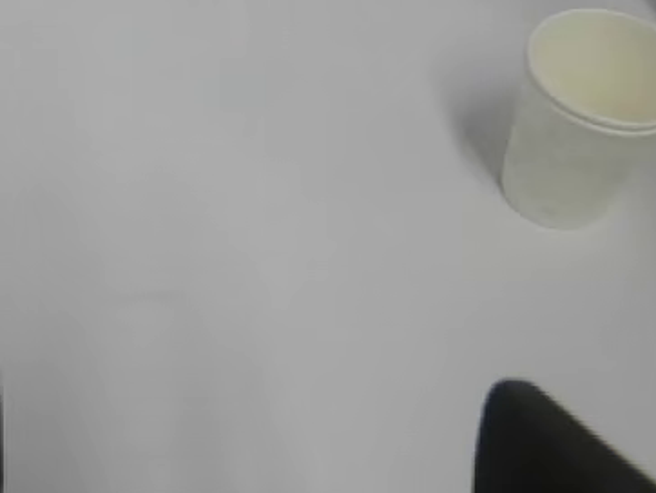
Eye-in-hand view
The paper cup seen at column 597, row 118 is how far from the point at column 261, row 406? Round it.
Around 18 centimetres.
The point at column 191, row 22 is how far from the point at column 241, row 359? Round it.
Around 23 centimetres.
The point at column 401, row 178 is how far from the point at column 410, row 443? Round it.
Around 14 centimetres.
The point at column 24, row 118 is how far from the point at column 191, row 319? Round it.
Around 16 centimetres.
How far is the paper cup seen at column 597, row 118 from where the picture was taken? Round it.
That's 38 centimetres.
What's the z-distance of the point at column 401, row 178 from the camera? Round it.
46 centimetres.
